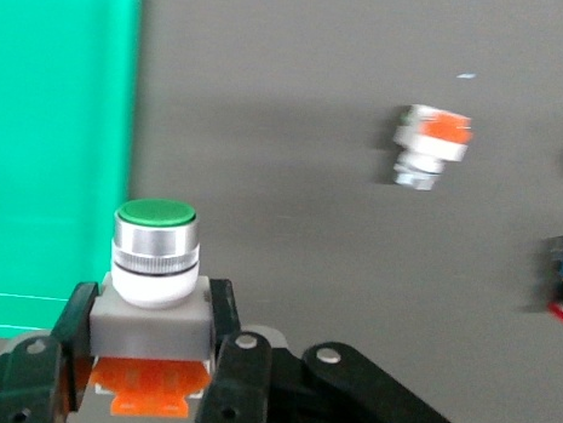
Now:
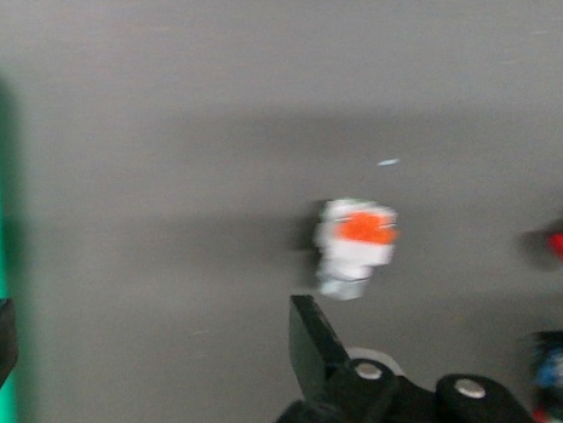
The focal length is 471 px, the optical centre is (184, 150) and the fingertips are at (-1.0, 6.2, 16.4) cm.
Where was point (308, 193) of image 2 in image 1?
[394, 96]
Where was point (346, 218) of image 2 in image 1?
[429, 118]
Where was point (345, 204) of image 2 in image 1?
[426, 108]
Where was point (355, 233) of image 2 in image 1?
[435, 131]
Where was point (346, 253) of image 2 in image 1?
[425, 148]
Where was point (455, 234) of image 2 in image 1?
[514, 144]
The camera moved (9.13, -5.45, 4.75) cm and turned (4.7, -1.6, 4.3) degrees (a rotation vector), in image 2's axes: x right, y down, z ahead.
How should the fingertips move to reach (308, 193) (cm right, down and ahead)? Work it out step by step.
Same point in image 1: (394, 96)
Lens distortion: small
Without the rotation = (394, 96) rotated by (-4.7, 1.6, -4.3) degrees = (405, 118)
Disparity in x = 405 − 308 = 97 px
Pixels from centre = 405 − 184 = 221 px
Depth = (focal length × move right − pixels from centre × move ahead) ÷ disparity = (471 × 9.13 − 221 × 4.75) ÷ 97 = (4300.23 − 1049.75) ÷ 97 = 3250.48 ÷ 97 = 33.5 cm
Right of the camera = (x − centre x) × depth ÷ focal length = (308 − 184) × 33.5 ÷ 471 = 8.8 cm
Down from the camera = (y − centre y) × depth ÷ focal length = (193 − 150) × 33.5 ÷ 471 = 3.1 cm
Offset = (right, down, depth) − fingertips = (8.8, 3.1, 33.5) − (-1.0, 6.2, 16.4) = (9.8, -3.1, 17.1) cm
Would closing now pinch that exact spot? no
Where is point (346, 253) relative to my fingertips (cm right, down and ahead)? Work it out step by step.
Same point in image 1: (425, 148)
Lens distortion: small
Without the rotation = (425, 148) rotated by (-4.7, 1.6, -4.3) degrees = (443, 168)
Disparity in x = 443 − 346 = 97 px
Pixels from centre = 443 − 184 = 259 px
Depth = (focal length × move right − pixels from centre × move ahead) ÷ disparity = (471 × 9.13 − 259 × 4.75) ÷ 97 = (4300.23 − 1230.25) ÷ 97 = 3069.98 ÷ 97 = 31.6 cm
Right of the camera = (x − centre x) × depth ÷ focal length = (346 − 184) × 31.6 ÷ 471 = 10.9 cm
Down from the camera = (y − centre y) × depth ÷ focal length = (253 − 150) × 31.6 ÷ 471 = 6.9 cm
Offset = (right, down, depth) − fingertips = (10.9, 6.9, 31.6) − (-1.0, 6.2, 16.4) = (11.9, 0.7, 15.2) cm
Would closing now pinch that exact spot? no
